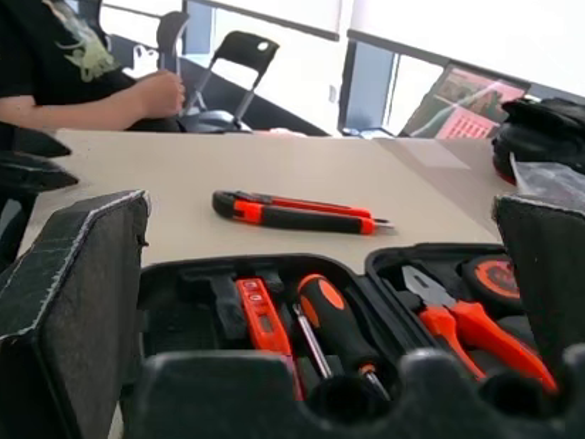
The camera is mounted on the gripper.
<question>is the spot at [423, 129] closer than 84 centimeters to the camera
(Y/N)</question>
<answer>N</answer>
<question>Length of the straight line joining the spot at [423, 129] and the spot at [137, 103]?</question>
<answer>60.8 centimeters</answer>
<question>Could you estimate how far the spot at [173, 219] is from the camera?</question>
<answer>46.0 centimeters</answer>
<question>Which is at less depth: the spot at [479, 240] or the spot at [584, 50]?</question>
<answer>the spot at [479, 240]</answer>
<question>Tell which is farther away: the spot at [137, 103] or the spot at [352, 264].</question>
<answer>the spot at [137, 103]</answer>
<question>How far off is the spot at [115, 385] from whoever took this picture?</question>
<answer>8.1 centimeters</answer>
<question>how far is the spot at [479, 240] from the spot at [352, 264] in real life</question>
<answer>12.7 centimeters</answer>
<question>What's the length of the vector from the spot at [115, 385] to the spot at [173, 219]?</question>
<answer>38.6 centimeters</answer>
